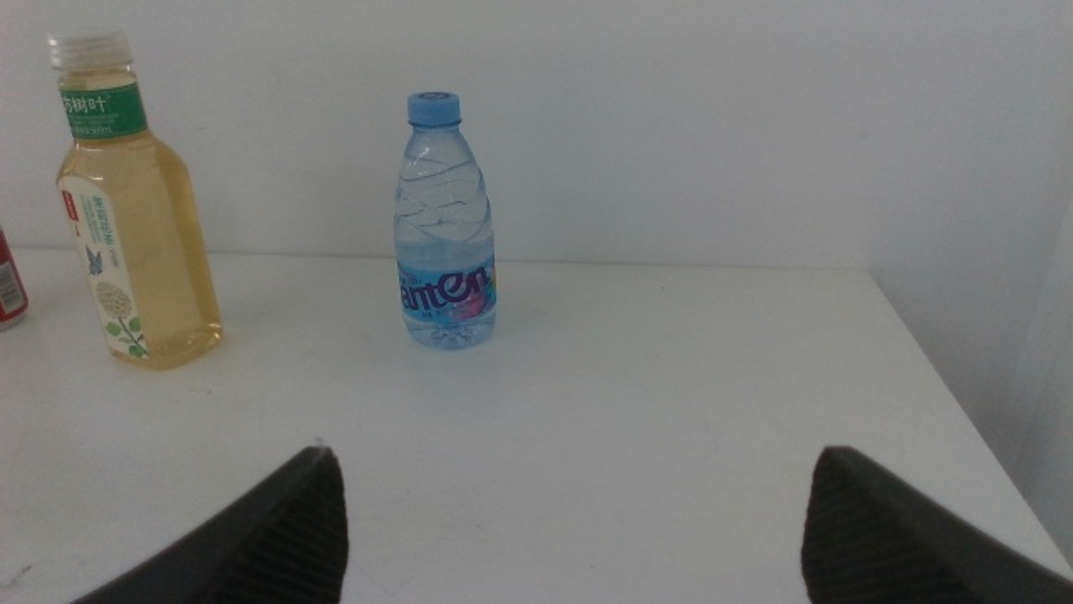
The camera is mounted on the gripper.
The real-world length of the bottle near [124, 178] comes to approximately 20.4cm.
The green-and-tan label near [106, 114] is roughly 2.8cm across.
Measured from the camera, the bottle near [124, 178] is 44.1cm away.
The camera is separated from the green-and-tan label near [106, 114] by 42.7cm.
